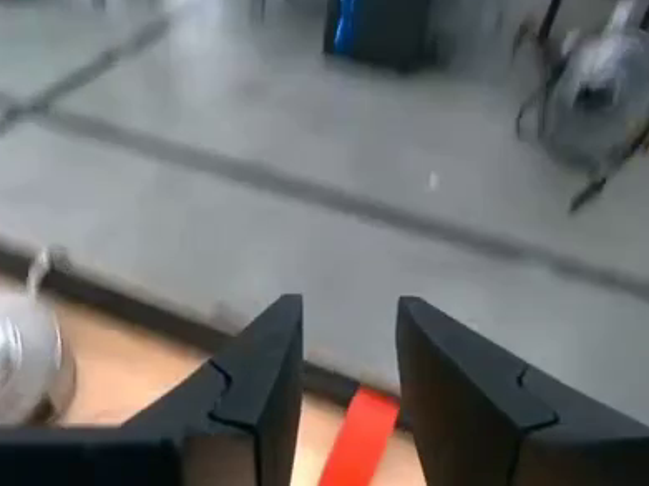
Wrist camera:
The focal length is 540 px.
Does the red tape at x=356, y=445 appear on the left or right relative to the tool tip?
Answer: Right.
The red tape at x=356, y=445: does the gripper go up or down in its camera picture to point straight at it?
Answer: Down.
Could you estimate how far the red tape at x=356, y=445 is from the camera? A rough figure will do.
Answer: ~29 centimeters.
